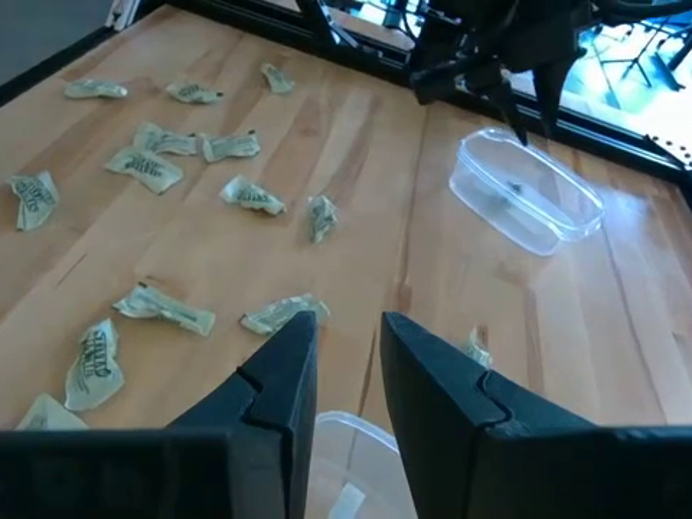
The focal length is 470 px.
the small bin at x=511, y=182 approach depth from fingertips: 36.1 cm
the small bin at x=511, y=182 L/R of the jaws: right
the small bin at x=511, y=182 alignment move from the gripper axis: right by 18.0 cm / down by 3.8 cm
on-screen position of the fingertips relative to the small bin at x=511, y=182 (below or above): below
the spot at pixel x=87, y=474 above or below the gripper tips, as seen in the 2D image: below
